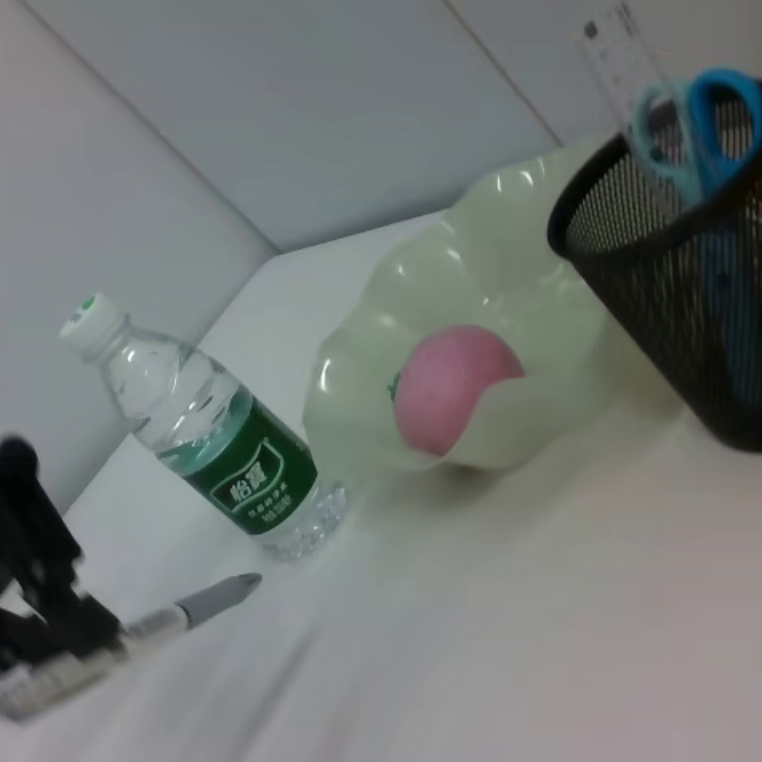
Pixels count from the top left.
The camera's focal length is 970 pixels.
To get to the bottle, which way along the depth axis does the scissors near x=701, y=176 move, closer to the camera or farther from it?
Options: farther | closer
farther
In the image, going from the scissors to the bottle, is the direction up or down?
Options: down | up
down
In the picture, would the scissors be moved right or left to get to the bottle?
Options: right | left
left
I'm curious, is the bottle wider than 20 millimeters?
Options: No | Yes
Yes
